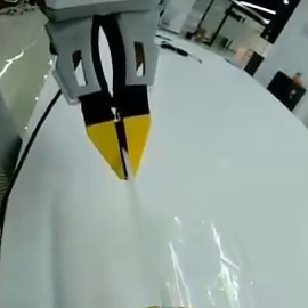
Point (104,296) — depth (inches)? Leave out the unit. 7.0
In this photo, does the bag near (194,252) lie less than 5.5 inches from the point the shot was taken from? Nope
Compare the depth of the table near (302,206) and point (270,112); which is closer to the camera? table near (302,206)
Estimate how far from the lens point (50,130) is. Use inches. Leave out the unit. 12.5
Point (290,29): how much farther than point (262,150) (inches)? Leave out the unit. 84.3
Is point (212,140) more than 9.2 inches from where the picture was taken? Yep
